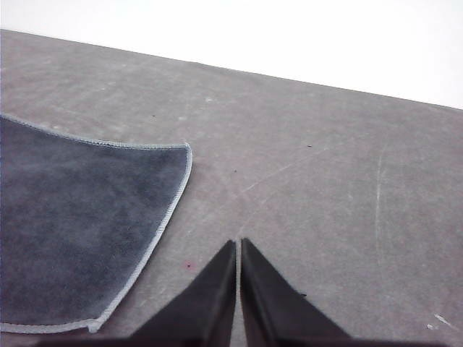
### Compute the depth of the cloth at column 73, row 225 in camera coordinates. Give it in centimeters.
27.7

### What is the depth value of point column 299, row 144? Give it in centimeters.
45.2

### How far does the camera sit from point column 342, row 189? Give it in centimeters.
37.2

### Camera-to-point column 434, row 325 range? Give it in centimeters.
23.8

### Camera-to-point column 56, row 33 range? Give it in centimeters.
74.2

### Tell me how much more distant point column 146, row 36 is than point column 137, row 245. Give it in centimeters.
44.1

### depth of point column 270, row 294
Give it in centimeters.
8.4

### Estimate how far point column 299, row 144 lies from the cloth at column 73, row 225 in the physical scene. Give it in centimeters.
29.5

